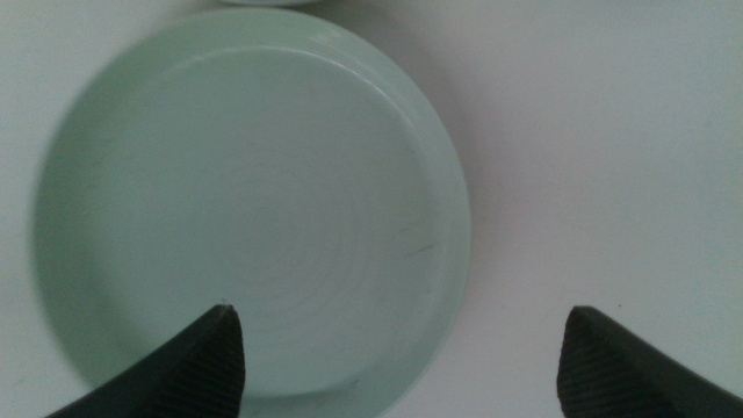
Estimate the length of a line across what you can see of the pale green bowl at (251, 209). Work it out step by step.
Real size ≈ 19.1 cm
Edge pixels: (33, 213), (469, 213)
Size in pixels = 469 - 33 = 436 px
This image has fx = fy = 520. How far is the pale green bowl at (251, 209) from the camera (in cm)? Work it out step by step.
Depth = focal length × real size / size in pixels = 520 × 19.1 / 436 = 22.8 cm
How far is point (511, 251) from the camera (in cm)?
23.4
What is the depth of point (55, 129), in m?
0.237
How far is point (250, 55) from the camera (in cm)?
23.7
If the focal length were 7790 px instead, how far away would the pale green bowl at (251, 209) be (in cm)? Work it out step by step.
Depth = focal length × real size / size in pixels = 7790 × 19.1 / 436 = 341.3 cm
